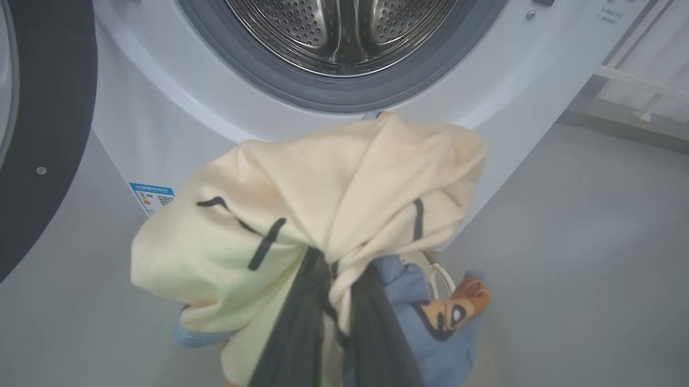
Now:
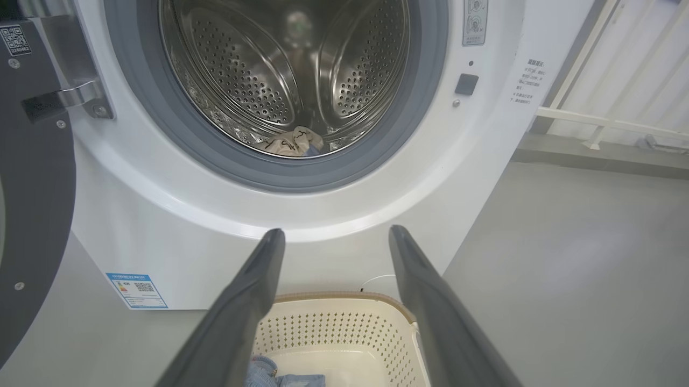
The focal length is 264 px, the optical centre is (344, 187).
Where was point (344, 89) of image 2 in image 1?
[386, 9]
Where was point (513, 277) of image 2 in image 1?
[536, 236]
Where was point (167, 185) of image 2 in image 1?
[191, 87]
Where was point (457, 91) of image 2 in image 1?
[534, 1]
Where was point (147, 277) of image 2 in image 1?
[170, 191]
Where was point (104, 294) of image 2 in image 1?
[129, 205]
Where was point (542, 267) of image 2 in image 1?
[568, 231]
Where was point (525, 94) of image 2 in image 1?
[615, 12]
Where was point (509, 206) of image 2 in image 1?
[543, 167]
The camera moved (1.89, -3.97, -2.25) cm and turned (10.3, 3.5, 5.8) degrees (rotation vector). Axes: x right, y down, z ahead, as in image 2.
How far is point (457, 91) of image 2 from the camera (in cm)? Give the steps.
In image 1: (534, 1)
Lens distortion: too large to triangulate
Estimated depth ≈ 29.5 cm
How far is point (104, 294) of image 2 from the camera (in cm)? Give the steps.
In image 1: (129, 205)
Lens distortion: too large to triangulate
Estimated depth ≈ 48.3 cm
